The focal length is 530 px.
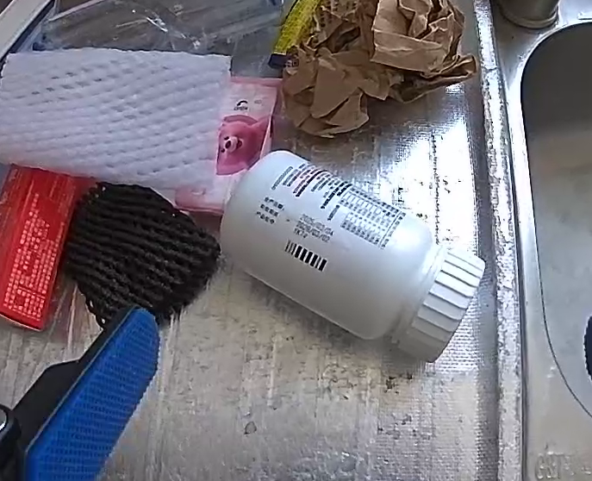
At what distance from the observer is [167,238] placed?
0.26 metres

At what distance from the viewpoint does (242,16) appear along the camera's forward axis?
311 mm

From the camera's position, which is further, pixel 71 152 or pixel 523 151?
pixel 523 151

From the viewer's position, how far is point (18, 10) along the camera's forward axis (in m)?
0.28

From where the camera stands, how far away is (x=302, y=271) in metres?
0.22

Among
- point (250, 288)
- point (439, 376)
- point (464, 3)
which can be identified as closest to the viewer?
point (439, 376)

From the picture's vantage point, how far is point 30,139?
23.9cm

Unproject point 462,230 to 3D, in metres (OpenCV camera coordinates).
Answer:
(0.087, -0.004, 0.270)

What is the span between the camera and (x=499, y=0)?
1.112 ft

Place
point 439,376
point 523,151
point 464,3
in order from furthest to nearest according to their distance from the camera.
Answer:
1. point 464,3
2. point 523,151
3. point 439,376

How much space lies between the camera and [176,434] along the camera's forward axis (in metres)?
0.24

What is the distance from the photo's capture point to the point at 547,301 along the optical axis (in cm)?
43.2

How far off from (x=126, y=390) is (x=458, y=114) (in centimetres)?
25.6

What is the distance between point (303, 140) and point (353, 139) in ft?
0.09

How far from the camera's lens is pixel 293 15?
317mm

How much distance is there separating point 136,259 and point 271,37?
0.17m

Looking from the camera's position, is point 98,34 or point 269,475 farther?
point 98,34

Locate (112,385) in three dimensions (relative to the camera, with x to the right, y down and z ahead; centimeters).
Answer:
(-3.8, 3.0, 10.1)

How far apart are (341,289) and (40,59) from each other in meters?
0.20

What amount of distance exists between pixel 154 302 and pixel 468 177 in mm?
180

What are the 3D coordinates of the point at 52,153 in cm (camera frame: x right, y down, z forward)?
(-12.2, -3.9, 24.2)

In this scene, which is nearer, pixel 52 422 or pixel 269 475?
pixel 52 422

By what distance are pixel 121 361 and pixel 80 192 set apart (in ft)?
0.65
